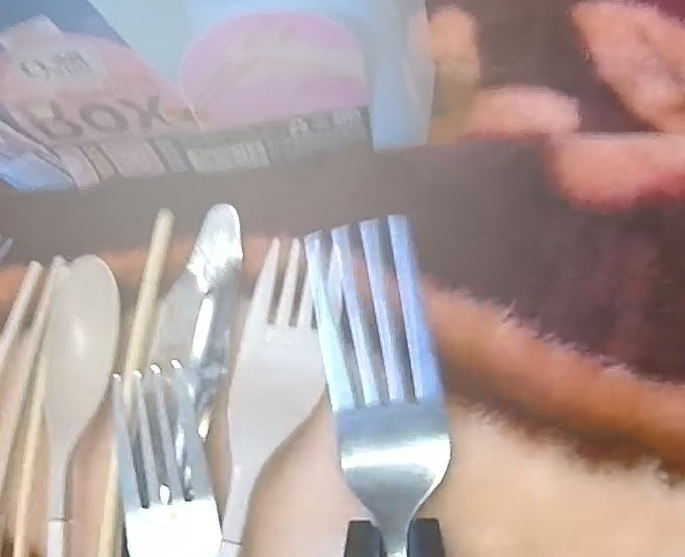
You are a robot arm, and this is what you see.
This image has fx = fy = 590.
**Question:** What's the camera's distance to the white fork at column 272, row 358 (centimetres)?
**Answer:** 14.9 cm

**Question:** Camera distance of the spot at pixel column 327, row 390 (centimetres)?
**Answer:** 14.1 cm

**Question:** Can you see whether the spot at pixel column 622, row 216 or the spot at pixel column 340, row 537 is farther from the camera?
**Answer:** The spot at pixel column 622, row 216

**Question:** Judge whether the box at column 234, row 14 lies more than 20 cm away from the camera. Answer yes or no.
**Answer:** No

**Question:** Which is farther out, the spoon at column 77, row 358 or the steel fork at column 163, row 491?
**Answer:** The spoon

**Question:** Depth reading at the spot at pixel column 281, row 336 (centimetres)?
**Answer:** 15.1 cm

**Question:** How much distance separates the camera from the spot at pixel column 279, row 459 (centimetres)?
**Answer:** 13.5 cm

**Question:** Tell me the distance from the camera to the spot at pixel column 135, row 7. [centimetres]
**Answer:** 13.1 cm

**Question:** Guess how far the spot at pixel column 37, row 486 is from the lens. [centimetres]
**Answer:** 15.0 cm

